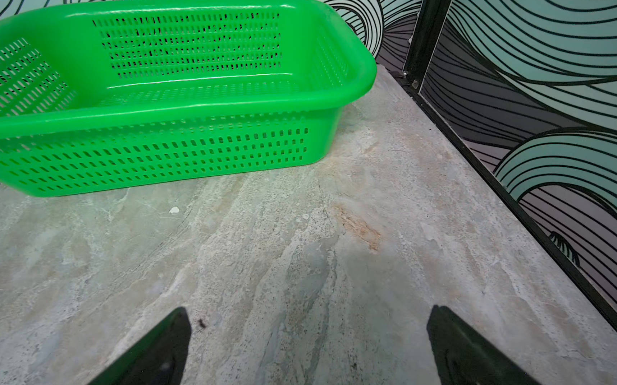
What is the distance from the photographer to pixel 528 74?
274mm

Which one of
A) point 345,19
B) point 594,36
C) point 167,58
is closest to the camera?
point 594,36

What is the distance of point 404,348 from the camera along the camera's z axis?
0.537ft

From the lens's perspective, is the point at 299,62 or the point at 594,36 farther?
the point at 299,62

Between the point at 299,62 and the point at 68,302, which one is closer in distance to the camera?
the point at 68,302

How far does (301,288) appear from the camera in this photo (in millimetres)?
186

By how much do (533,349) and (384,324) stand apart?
97mm

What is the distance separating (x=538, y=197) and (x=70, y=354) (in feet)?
1.47

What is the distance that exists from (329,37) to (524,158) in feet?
0.89

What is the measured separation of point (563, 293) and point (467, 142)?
0.24 meters

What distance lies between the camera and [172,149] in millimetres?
202

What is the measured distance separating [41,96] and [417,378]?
441 mm

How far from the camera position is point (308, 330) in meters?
0.17

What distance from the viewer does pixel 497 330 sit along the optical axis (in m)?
0.17

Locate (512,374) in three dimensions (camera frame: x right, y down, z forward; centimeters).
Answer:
(5.3, 4.4, 6.5)

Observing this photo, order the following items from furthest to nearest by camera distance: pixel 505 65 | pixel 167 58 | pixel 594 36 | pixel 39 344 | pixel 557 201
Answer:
pixel 167 58
pixel 505 65
pixel 557 201
pixel 594 36
pixel 39 344

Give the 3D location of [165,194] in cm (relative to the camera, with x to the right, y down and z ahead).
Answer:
(-14.1, 0.1, 23.8)

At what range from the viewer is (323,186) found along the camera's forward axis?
24.9 centimetres

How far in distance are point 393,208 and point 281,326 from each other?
138 millimetres

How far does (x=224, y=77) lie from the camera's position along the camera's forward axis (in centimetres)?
36.3

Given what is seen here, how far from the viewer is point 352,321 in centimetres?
17.3

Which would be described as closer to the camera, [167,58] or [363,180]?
[363,180]

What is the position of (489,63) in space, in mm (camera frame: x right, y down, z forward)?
(241, -162, 317)
